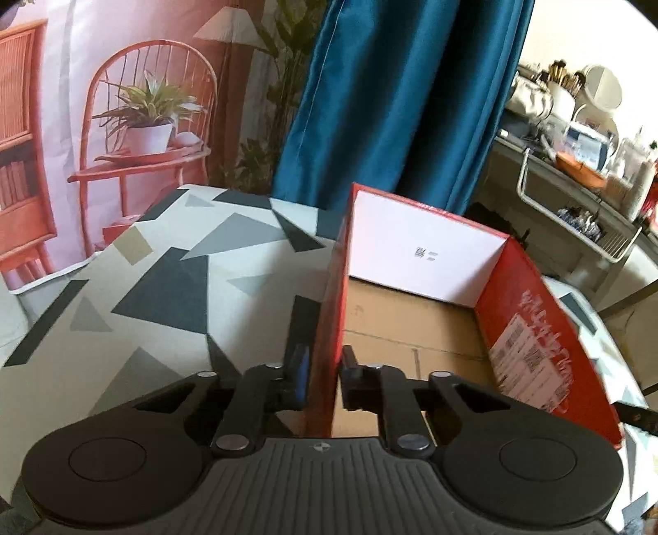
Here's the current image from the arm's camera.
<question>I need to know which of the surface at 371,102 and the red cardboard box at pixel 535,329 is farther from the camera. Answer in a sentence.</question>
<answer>Between the red cardboard box at pixel 535,329 and the surface at 371,102, the one that lies farther from the camera is the surface at 371,102.</answer>
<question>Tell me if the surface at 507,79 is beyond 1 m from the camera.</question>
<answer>nope</answer>
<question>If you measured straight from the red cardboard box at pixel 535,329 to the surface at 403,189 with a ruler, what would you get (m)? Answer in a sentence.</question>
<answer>The distance of the red cardboard box at pixel 535,329 from the surface at 403,189 is about 0.407 m.</answer>
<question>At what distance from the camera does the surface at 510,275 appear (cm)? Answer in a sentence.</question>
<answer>The distance from the camera to the surface at 510,275 is 34.1 cm.</answer>
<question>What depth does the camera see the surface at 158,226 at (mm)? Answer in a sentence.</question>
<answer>From the viewpoint of this photo, the surface at 158,226 is 417 mm away.</answer>
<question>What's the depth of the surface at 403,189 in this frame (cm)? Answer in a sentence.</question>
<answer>Along the camera's viewing axis, the surface at 403,189 is 59.3 cm out.</answer>
